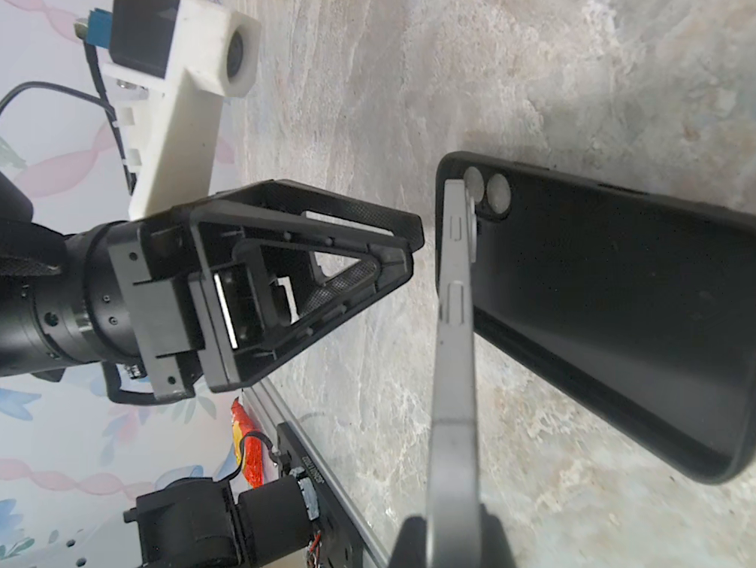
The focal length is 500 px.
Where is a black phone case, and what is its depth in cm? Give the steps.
Pixel: (635, 292)
Endpoints: (574, 399), (628, 189)
Size in the image = sqrt((628 - 574)^2 + (399 - 189)^2) = 217 px
True size ≈ 7.3 cm
Depth = focal length * true size / size in the image = 500 * 7.3 / 217 = 16.8 cm
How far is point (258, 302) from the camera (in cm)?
19.5
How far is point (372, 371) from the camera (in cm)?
35.3
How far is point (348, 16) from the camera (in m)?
0.323
